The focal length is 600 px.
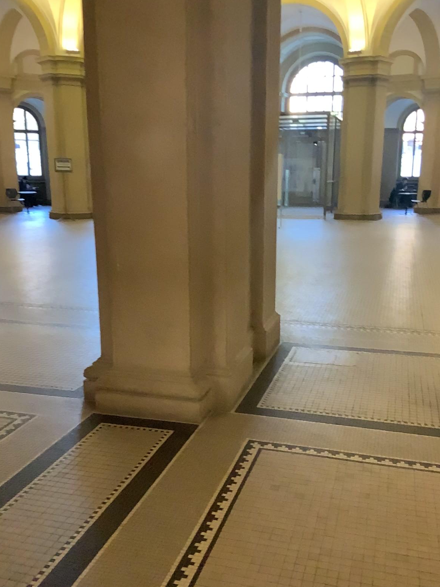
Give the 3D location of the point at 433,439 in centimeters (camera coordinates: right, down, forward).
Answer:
(124, 85, 343)

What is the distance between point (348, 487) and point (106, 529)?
1174 mm

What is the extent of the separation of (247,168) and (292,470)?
1.94 m

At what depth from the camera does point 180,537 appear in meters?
2.50

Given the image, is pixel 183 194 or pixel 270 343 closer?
pixel 183 194

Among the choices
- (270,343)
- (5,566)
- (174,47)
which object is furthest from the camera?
(270,343)

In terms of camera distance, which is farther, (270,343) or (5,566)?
(270,343)

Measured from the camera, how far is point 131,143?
3.54 m

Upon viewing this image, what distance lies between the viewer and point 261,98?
3.86m

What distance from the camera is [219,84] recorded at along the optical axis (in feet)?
12.2

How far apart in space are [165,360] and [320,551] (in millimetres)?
1683

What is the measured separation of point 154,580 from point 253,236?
7.81 ft

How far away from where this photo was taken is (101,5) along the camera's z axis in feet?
11.3

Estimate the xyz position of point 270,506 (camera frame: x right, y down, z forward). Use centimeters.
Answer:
(23, 99, 274)

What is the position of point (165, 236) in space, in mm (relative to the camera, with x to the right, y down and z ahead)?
(-324, -342, 3610)

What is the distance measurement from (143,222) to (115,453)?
1.35 metres

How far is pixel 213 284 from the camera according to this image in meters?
3.91

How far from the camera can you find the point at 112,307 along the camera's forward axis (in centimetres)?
379

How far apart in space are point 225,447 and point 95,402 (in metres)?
0.94

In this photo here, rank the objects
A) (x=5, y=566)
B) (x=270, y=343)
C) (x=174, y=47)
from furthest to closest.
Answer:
(x=270, y=343)
(x=174, y=47)
(x=5, y=566)

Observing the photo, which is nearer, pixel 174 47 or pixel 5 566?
pixel 5 566

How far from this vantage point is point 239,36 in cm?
372

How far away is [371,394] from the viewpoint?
413 cm
